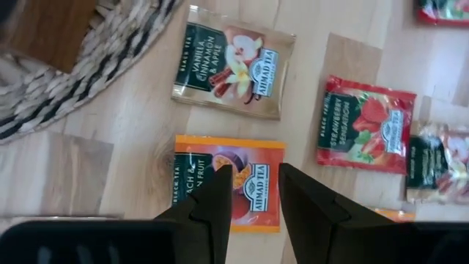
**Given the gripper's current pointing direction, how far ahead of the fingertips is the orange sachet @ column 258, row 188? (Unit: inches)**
1.9 inches

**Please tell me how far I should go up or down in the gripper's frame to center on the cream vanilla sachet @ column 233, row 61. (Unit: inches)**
up 1.8 inches

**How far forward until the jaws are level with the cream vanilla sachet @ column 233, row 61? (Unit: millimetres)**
73 millimetres

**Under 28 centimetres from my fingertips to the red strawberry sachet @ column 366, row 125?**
yes

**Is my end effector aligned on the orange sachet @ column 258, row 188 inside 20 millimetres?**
no

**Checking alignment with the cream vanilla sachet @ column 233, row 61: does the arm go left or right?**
left

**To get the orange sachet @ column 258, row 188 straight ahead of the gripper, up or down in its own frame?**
down

